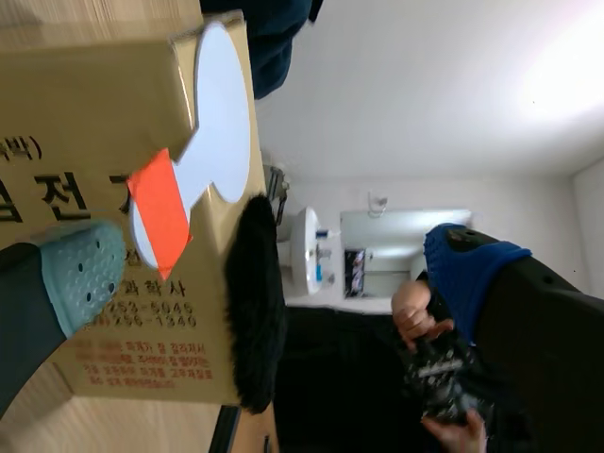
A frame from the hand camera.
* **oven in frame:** No
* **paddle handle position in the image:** x=160, y=211
